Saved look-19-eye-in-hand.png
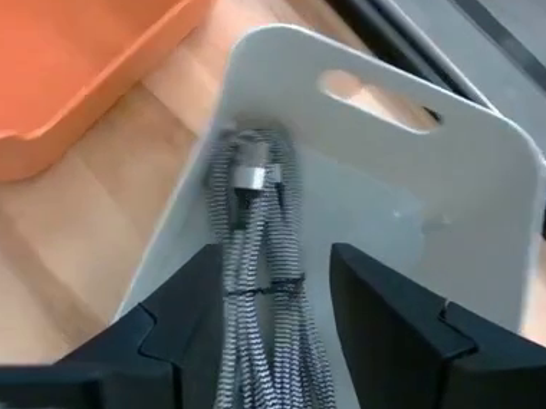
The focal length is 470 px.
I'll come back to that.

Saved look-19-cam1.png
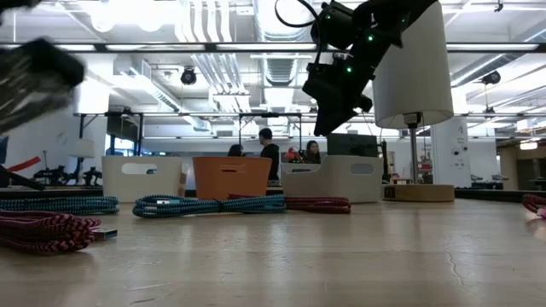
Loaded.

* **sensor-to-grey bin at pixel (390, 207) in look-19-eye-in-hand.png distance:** 26 cm
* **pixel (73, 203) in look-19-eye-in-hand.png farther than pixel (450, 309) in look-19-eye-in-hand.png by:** 15 cm
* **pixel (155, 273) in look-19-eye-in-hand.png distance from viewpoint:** 21 cm
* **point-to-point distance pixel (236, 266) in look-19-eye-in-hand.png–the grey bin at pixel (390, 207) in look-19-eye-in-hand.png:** 10 cm
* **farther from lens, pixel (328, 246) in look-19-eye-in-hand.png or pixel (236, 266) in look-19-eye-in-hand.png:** pixel (328, 246) in look-19-eye-in-hand.png
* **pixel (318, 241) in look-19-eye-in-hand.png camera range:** 25 cm
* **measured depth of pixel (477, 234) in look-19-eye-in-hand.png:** 22 cm
